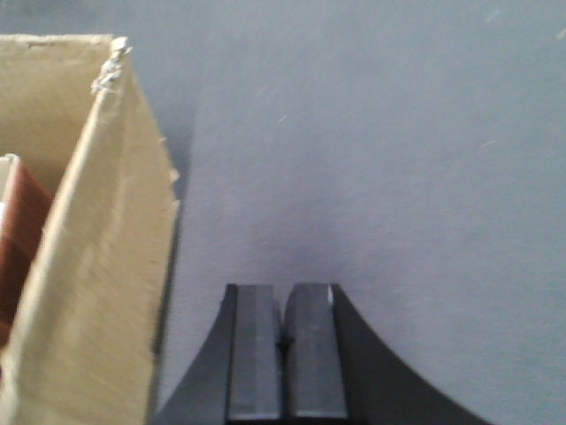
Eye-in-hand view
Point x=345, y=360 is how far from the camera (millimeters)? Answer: About 81 millimeters from the camera.
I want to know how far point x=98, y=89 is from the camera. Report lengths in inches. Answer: Maybe 10.3 inches.
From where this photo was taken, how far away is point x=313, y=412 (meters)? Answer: Estimated at 0.073 meters.
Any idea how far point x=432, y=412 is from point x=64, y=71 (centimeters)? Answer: 30.3 centimeters
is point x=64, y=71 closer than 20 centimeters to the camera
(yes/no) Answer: no
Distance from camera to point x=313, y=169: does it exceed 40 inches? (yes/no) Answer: no
